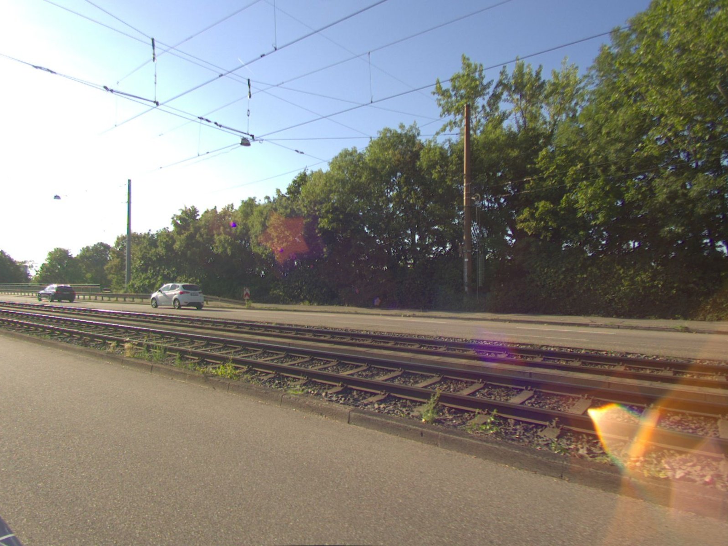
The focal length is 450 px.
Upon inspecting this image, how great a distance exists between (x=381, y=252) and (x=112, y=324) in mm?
18613

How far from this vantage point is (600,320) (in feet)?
67.6

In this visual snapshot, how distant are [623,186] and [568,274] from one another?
5037 mm

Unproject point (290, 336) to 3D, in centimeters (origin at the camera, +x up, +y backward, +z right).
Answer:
(-151, -1101, -180)

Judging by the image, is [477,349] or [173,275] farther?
[173,275]

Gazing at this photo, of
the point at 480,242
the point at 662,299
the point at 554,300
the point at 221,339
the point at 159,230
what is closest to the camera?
the point at 221,339

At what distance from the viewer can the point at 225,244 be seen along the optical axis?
36544 millimetres

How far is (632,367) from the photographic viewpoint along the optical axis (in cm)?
826

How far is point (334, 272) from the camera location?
32162mm

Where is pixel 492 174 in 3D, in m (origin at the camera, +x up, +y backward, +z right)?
(5.79, -27.98, 7.69)

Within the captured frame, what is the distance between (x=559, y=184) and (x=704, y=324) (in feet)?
29.6

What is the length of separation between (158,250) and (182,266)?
9.02 feet

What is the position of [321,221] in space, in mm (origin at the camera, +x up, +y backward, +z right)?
(3248, -29496, -2852)

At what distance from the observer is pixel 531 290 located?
24325mm

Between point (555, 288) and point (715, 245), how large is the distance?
7492 millimetres

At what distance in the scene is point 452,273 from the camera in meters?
27.1

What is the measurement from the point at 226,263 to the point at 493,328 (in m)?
26.8

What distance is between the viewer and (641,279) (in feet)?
70.8

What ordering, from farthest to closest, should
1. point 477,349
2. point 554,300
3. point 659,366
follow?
point 554,300, point 477,349, point 659,366

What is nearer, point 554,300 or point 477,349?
point 477,349

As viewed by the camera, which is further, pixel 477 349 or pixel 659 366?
pixel 477 349

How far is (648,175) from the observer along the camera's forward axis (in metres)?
24.6

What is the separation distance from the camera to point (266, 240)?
3602 centimetres
